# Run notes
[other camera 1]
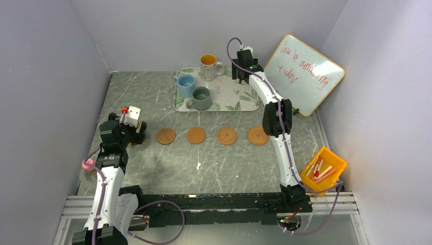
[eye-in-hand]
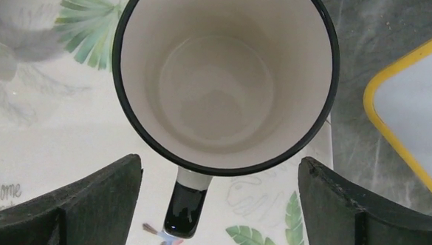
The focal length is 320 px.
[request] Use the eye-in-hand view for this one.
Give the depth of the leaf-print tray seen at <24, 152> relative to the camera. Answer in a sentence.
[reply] That's 21.2 cm.
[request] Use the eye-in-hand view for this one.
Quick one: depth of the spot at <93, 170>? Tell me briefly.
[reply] Looks like 21.4 cm.
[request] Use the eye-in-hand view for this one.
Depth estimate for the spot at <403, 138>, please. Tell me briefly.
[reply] 20.1 cm, roughly.
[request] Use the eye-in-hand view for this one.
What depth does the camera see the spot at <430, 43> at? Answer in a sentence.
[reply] I'd say 16.3 cm.
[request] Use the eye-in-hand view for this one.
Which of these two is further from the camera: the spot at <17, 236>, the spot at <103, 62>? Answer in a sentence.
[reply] The spot at <103, 62> is deeper.
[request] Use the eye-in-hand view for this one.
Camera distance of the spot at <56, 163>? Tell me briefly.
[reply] 21.3 cm.
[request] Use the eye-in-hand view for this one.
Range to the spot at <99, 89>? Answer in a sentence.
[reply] I'd estimate 21.5 cm.
